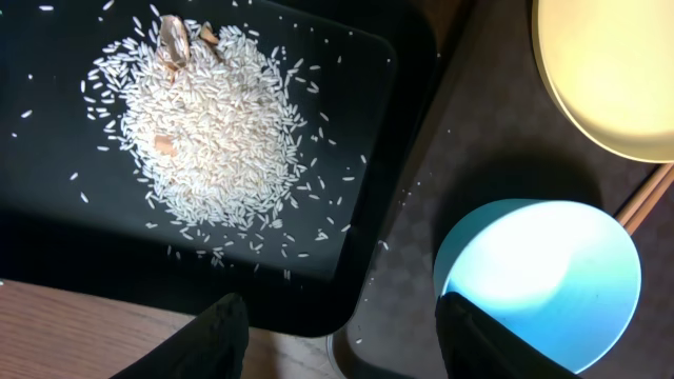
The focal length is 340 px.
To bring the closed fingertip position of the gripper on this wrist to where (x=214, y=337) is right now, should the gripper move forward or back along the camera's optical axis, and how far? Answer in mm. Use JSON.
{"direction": "back", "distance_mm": 19}

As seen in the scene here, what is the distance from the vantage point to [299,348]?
0.25 m

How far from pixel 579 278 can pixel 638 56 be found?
0.15 m

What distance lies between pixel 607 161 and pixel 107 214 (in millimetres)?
326

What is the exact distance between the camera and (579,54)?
8.18 inches

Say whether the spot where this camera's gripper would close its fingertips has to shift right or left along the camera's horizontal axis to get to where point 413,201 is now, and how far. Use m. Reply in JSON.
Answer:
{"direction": "right", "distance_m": 0.049}

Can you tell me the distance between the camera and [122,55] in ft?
0.62

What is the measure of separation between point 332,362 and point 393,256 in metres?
0.09

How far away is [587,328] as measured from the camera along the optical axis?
8.71 inches

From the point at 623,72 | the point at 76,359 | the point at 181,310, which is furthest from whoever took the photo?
the point at 76,359

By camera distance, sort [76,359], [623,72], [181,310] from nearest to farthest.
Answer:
[181,310] < [623,72] < [76,359]

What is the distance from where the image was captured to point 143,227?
0.705ft

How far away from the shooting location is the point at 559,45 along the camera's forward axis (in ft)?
0.67

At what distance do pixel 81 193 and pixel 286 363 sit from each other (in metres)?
0.18

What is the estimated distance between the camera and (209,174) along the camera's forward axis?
0.20 m

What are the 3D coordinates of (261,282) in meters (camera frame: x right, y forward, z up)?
(-0.052, 0.227, -0.061)

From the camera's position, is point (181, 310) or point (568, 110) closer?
point (181, 310)

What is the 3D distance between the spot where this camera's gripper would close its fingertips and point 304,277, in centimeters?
14.1

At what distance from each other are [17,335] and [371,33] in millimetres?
303

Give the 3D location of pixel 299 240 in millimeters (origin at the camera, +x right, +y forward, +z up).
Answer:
(-27, 225, -33)

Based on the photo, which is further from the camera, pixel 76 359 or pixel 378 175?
pixel 76 359

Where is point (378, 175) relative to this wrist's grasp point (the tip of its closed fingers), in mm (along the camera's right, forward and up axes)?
(25, 117, 43)

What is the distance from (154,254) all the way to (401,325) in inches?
6.93

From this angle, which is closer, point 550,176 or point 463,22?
point 463,22

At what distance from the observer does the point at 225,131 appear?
193 millimetres

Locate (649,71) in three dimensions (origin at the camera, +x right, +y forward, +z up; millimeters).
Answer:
(195, 214, 75)

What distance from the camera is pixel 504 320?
0.816 ft
